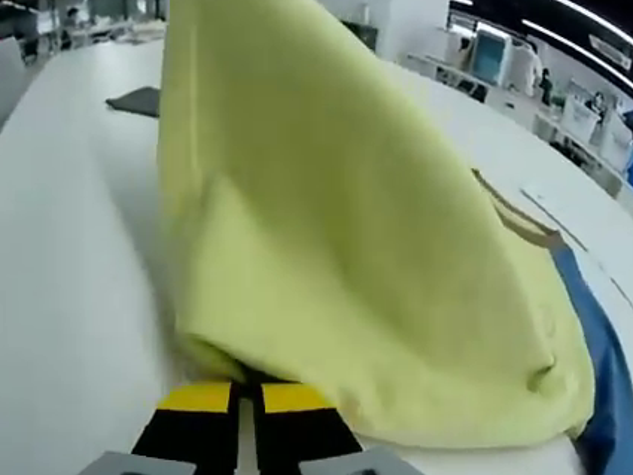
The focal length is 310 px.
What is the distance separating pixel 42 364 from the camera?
3.55 inches

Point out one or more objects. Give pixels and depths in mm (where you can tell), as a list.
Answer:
- blue sleeve (614, 419)
- yellow garment (328, 210): 130 mm
- table (30, 329): 99 mm

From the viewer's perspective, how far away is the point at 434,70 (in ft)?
9.167

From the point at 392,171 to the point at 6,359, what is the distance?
19.2 cm

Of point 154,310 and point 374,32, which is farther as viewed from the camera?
point 374,32

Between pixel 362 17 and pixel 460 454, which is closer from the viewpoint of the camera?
pixel 460 454

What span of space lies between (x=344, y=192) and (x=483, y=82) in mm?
2357

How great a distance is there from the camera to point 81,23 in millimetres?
3600

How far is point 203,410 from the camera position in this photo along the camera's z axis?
0.077 m

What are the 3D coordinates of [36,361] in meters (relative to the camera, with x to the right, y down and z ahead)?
(-0.120, 0.057, 0.090)

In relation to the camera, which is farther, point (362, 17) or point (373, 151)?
point (362, 17)

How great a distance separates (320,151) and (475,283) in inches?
3.45

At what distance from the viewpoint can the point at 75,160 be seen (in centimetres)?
22.0

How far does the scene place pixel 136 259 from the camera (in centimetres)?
14.9

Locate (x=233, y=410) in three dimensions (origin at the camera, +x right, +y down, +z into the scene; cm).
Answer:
(-2.3, 5.2, 8.2)

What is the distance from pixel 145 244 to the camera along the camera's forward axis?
15.9cm

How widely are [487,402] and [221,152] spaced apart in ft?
0.554

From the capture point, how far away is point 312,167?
12.6 centimetres
